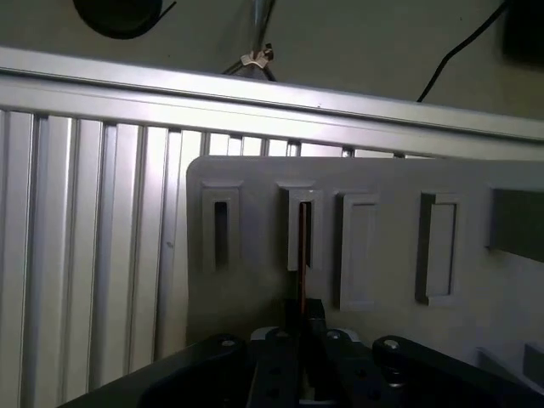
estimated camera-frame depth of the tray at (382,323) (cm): 18.7
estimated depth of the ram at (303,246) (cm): 15.7
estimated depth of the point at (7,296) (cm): 20.7
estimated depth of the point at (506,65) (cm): 116.7
